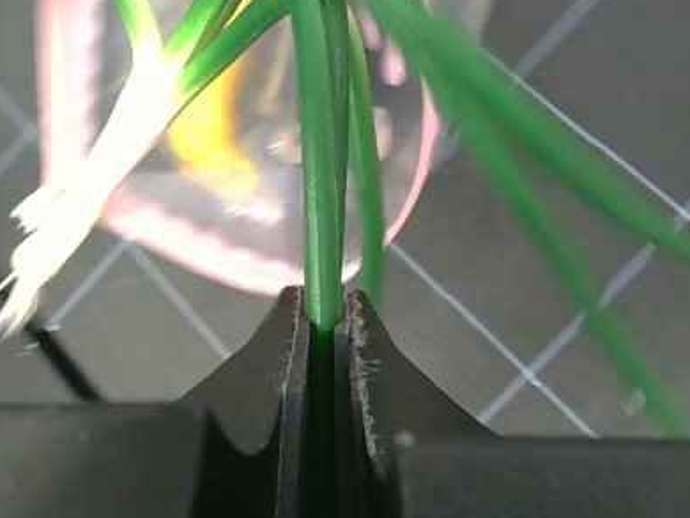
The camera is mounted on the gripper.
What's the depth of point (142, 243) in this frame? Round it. approximately 40cm
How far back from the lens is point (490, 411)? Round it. approximately 35cm
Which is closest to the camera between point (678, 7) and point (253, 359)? point (253, 359)
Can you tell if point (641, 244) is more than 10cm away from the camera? yep
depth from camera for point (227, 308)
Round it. approximately 39cm
